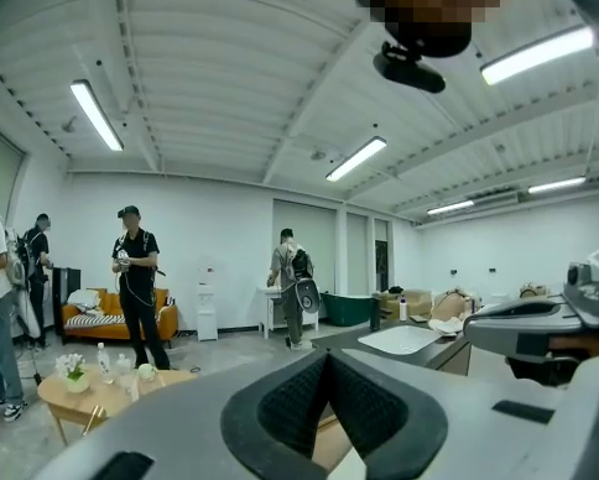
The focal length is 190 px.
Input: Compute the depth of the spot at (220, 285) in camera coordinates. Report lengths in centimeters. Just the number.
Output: 294.3
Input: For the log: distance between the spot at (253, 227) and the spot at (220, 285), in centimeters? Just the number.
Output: 113.3
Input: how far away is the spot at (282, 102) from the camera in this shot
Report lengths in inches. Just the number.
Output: 70.1
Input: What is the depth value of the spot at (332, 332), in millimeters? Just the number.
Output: 2834
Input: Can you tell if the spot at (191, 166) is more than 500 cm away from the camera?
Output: no
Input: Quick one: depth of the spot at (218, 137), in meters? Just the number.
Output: 2.343
